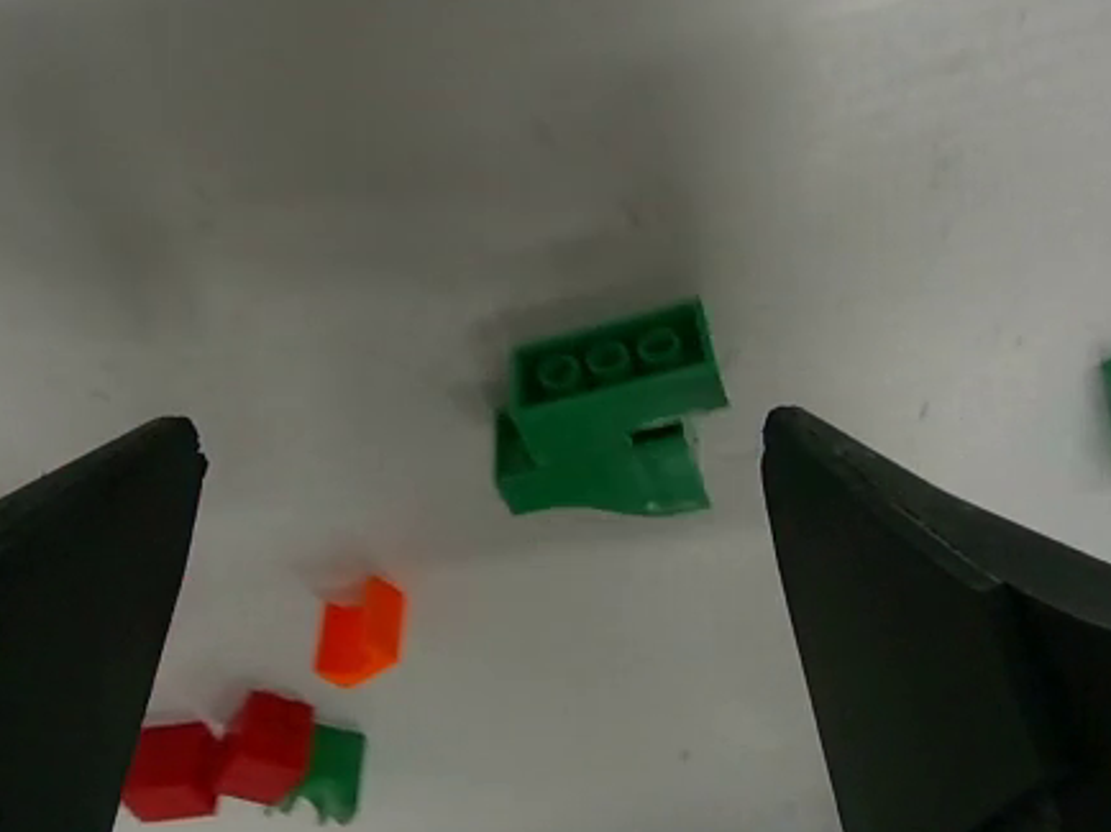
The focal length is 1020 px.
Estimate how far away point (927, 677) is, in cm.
9.0
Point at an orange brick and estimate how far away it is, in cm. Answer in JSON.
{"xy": [357, 628], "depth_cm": 20.4}
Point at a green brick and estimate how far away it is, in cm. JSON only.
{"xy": [615, 410], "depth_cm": 15.4}
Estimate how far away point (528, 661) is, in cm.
22.5
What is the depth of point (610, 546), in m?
0.199
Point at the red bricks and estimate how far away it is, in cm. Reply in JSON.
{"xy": [229, 748], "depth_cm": 23.1}
